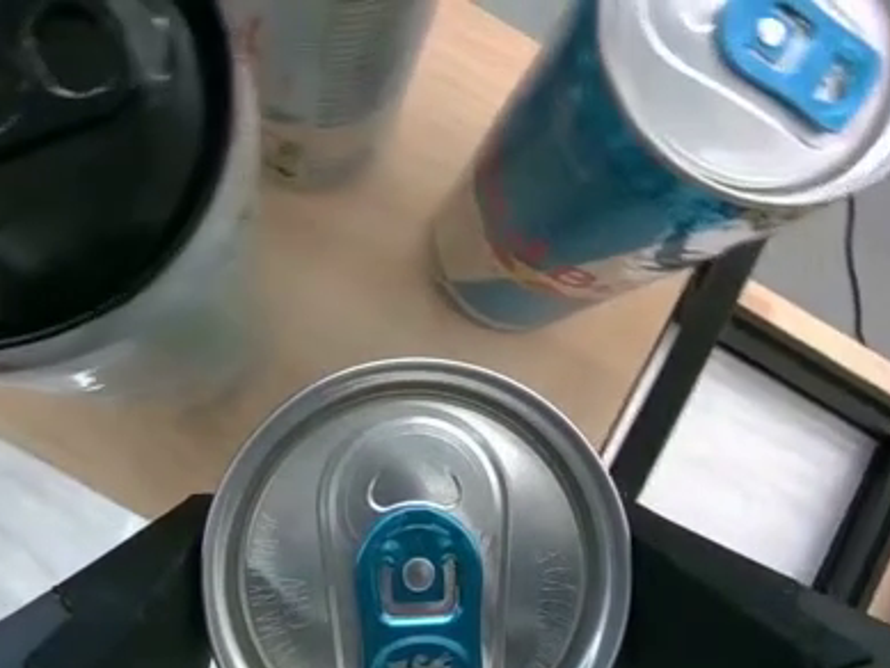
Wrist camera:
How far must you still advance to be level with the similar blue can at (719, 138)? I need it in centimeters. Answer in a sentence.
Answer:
Depth-wise, along the approach, the similar blue can at (719, 138) lies in front of the fingers by 1.9 cm.
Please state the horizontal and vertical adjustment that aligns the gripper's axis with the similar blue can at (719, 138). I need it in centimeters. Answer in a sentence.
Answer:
The in-plane displacement from the gripper axis to the similar blue can at (719, 138) amounts to 4.3 cm right and 5.5 cm up.
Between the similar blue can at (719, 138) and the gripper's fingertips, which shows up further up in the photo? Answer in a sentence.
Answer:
In the photo, the similar blue can at (719, 138) appears further up.
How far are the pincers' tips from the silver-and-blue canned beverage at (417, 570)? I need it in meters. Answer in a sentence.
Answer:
The silver-and-blue canned beverage at (417, 570) is located 0.020 m from the end effector's fingertips.
